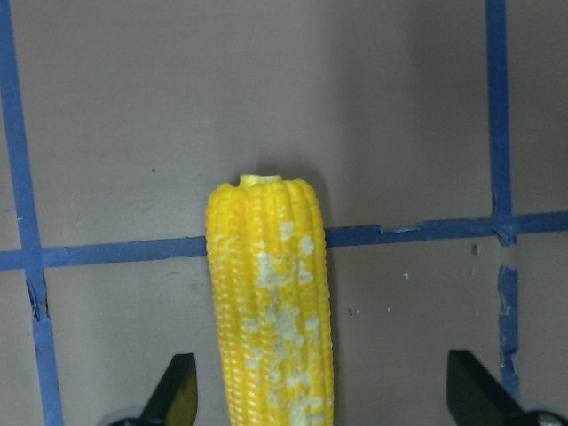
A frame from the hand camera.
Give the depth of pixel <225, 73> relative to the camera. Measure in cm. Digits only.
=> 19.9
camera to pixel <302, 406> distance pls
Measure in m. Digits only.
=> 0.169
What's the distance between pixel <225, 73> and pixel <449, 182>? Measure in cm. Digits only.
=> 12.3
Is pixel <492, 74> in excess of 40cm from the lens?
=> no
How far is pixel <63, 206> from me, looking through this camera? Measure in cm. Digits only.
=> 20.5
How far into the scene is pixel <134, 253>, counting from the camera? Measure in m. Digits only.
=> 0.207
